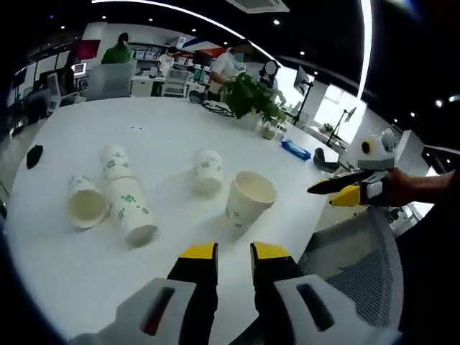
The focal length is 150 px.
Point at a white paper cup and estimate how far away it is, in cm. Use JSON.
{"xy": [208, 162], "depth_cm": 31.4}
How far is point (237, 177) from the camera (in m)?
0.24
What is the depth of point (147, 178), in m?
0.29
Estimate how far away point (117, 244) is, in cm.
16.0
